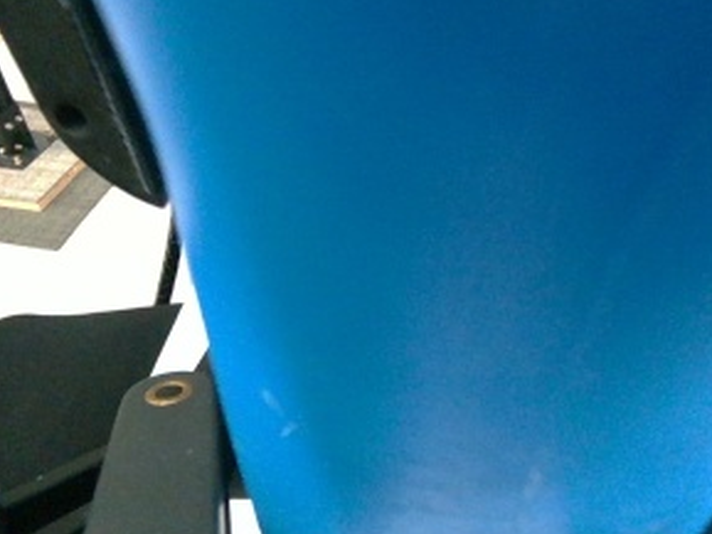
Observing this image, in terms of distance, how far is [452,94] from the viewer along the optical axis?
0.04 metres

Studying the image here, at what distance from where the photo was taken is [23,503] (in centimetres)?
7.3

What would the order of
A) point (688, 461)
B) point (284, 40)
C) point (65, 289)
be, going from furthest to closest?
point (65, 289)
point (688, 461)
point (284, 40)

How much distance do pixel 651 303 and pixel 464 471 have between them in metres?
0.03

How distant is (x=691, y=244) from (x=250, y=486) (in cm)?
6.4

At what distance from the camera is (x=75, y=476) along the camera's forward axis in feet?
0.25

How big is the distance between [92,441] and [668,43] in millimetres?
324

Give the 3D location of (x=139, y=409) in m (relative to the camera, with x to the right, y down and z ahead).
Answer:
(-0.032, 0.021, 0.081)

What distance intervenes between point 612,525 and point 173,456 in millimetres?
57

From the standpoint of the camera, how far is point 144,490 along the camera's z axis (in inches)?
2.61

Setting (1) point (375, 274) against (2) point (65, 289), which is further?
(2) point (65, 289)

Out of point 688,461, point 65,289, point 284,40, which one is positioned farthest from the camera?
point 65,289

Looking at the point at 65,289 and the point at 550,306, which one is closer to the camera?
the point at 550,306

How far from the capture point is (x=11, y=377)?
314mm

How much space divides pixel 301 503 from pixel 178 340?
0.587 feet

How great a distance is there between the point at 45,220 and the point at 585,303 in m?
1.46

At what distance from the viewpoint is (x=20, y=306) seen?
1084mm

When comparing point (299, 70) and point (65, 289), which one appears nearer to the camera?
point (299, 70)

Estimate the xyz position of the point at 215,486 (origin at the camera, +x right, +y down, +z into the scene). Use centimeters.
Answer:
(-1.8, 2.8, 6.8)

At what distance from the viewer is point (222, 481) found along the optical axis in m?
0.07

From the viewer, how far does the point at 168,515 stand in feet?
0.21

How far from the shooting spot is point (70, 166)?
1.44 m

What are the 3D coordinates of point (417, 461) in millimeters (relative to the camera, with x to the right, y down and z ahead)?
(7, 22, 61)
